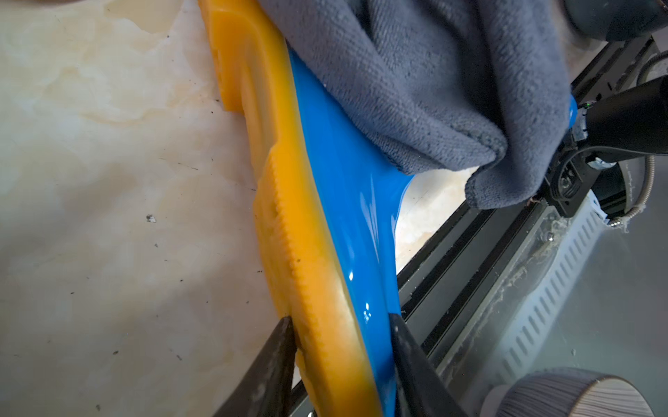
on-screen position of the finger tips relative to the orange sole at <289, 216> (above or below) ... Below.
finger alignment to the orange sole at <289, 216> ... Left: 1.4 cm; up: 5.3 cm.
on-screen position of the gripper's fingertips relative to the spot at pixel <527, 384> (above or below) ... Above.
